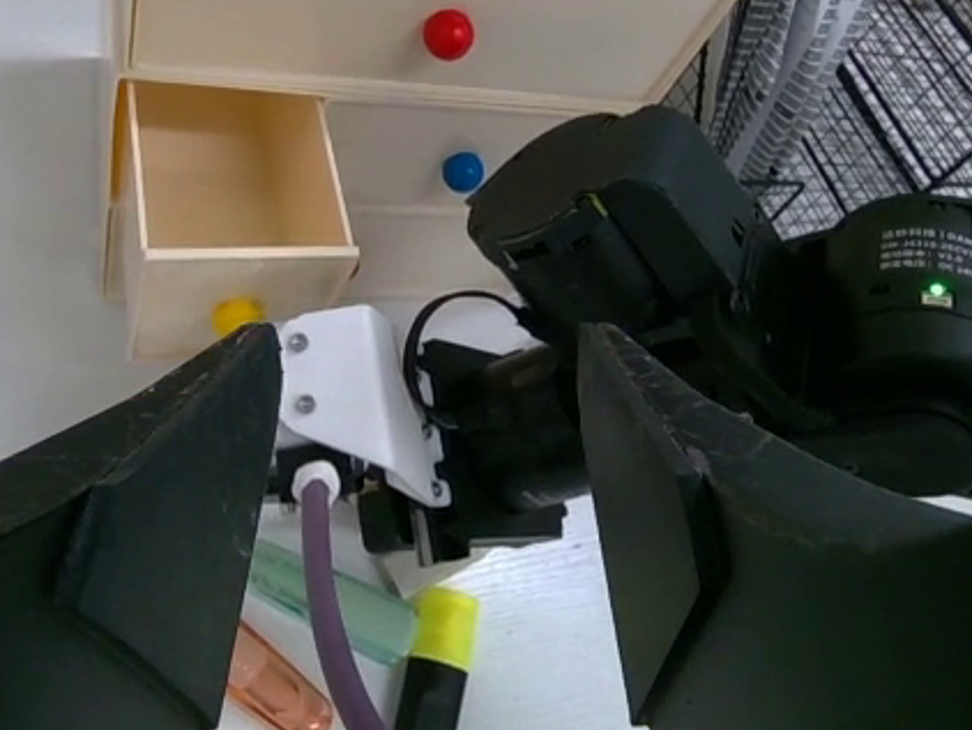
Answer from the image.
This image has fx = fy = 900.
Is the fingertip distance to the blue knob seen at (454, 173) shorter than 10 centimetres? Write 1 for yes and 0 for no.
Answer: 0
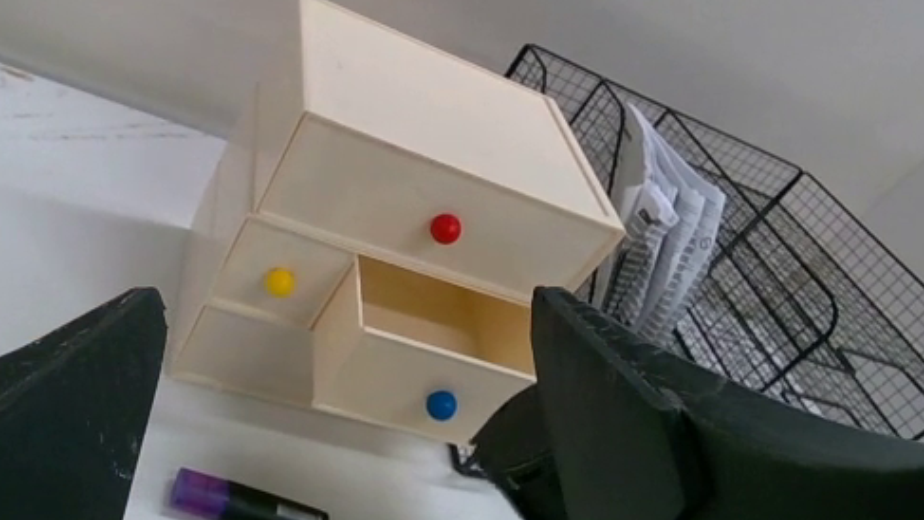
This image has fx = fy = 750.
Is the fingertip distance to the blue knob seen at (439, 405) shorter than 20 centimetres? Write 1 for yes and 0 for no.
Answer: 0
